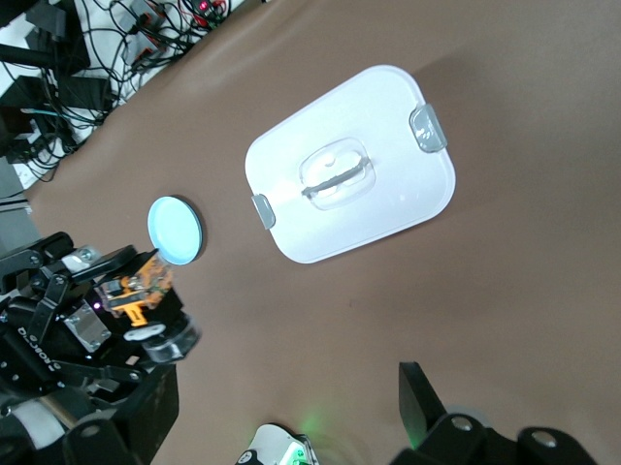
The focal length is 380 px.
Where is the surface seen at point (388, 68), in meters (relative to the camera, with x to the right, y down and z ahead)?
(0.107, -0.234, 0.527)

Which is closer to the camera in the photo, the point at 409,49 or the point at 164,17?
the point at 409,49

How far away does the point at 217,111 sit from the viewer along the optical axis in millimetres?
858

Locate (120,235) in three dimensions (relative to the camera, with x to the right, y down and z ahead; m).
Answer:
(-0.577, 0.006, 1.123)

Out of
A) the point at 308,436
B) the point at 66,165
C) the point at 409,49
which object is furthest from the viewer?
the point at 66,165

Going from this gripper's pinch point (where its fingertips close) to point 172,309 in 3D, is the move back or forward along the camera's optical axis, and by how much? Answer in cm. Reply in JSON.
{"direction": "forward", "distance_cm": 9.1}

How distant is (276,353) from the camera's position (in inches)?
37.63

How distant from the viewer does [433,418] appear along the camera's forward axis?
0.112 meters

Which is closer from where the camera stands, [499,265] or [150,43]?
[499,265]

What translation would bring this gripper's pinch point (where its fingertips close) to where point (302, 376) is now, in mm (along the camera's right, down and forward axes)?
(-16, 296, 772)

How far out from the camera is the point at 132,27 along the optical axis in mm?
870

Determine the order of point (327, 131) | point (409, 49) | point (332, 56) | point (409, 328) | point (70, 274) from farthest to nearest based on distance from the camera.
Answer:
point (409, 328) → point (332, 56) → point (409, 49) → point (327, 131) → point (70, 274)

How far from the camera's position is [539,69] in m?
0.573

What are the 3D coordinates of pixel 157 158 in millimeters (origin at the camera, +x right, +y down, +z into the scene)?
(-406, -198, 978)

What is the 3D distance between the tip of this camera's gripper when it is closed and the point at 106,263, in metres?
0.154

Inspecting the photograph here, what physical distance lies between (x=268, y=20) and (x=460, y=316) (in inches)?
27.48

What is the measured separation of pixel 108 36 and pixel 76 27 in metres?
0.120

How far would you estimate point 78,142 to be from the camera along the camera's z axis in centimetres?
110.5

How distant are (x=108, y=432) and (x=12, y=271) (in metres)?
0.222

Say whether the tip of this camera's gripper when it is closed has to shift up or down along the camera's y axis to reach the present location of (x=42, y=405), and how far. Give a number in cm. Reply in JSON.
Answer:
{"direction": "down", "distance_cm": 6.2}

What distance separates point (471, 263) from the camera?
27.07 inches

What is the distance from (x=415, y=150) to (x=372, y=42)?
0.269m

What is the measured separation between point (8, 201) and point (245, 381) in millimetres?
1036

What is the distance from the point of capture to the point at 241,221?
2.962 feet

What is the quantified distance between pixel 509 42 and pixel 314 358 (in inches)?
29.45

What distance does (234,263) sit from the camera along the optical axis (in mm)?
945
